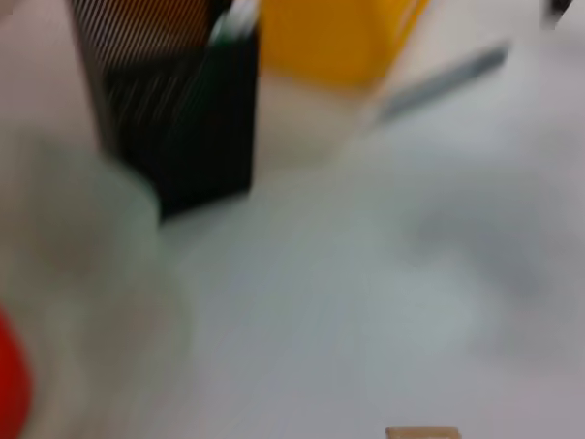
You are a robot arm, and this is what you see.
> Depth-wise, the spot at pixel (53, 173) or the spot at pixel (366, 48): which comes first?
The spot at pixel (53, 173).
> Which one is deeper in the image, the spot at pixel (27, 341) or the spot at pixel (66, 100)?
The spot at pixel (66, 100).
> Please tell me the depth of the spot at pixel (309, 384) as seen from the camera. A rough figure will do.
29 cm.
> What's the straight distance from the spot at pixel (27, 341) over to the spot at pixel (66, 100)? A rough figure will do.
17 cm.
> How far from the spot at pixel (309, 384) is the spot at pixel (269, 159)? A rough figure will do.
14 cm.
